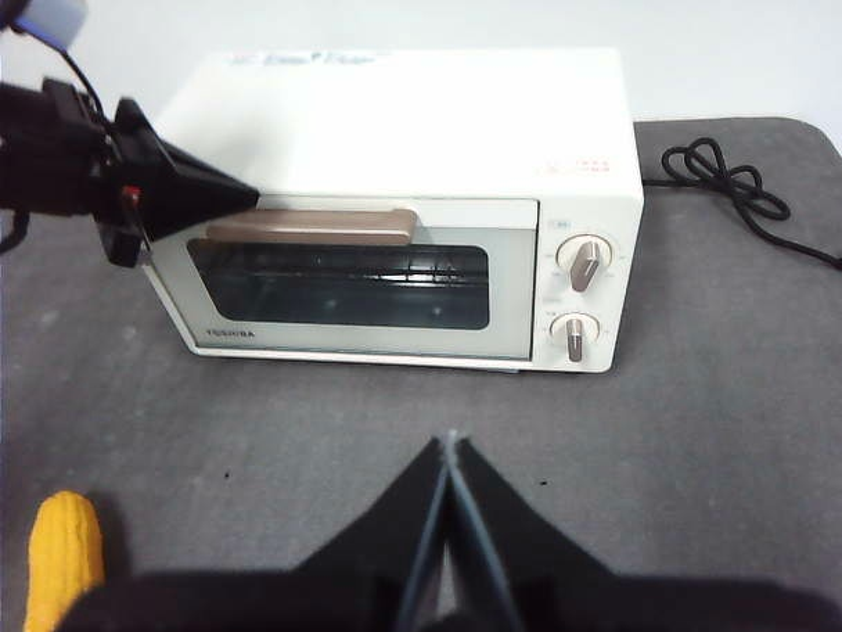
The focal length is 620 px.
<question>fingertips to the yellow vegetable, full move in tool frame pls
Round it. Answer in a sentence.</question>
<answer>The fingertips will meet the yellow vegetable after a gripper-frame move of 0.25 m left, 0.22 m down and 0.21 m forward.</answer>
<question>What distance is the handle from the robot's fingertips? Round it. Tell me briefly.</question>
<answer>Straight-line range from the fingertips to the handle: 0.30 m.</answer>
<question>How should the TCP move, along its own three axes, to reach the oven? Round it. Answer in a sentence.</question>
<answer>Reaching the oven means the fingers travel 0.03 m left, 0.04 m up and 0.35 m forward.</answer>
